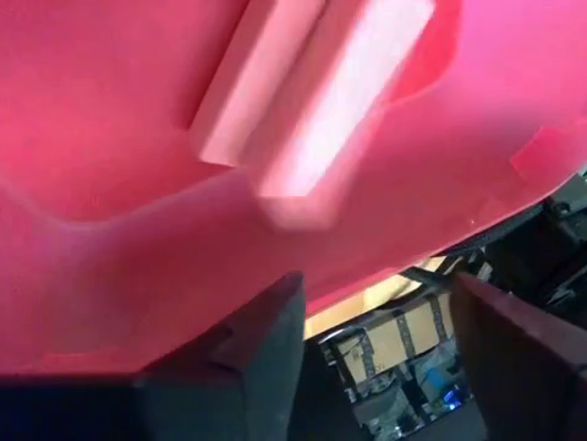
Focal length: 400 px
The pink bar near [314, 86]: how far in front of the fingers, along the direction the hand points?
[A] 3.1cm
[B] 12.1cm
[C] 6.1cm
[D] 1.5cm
A

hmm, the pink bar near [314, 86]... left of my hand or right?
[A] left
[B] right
A

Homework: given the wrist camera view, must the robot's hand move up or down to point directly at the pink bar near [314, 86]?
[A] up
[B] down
A

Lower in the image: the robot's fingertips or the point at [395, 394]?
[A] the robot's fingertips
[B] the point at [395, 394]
B

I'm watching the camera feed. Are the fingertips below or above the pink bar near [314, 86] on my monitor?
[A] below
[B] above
A

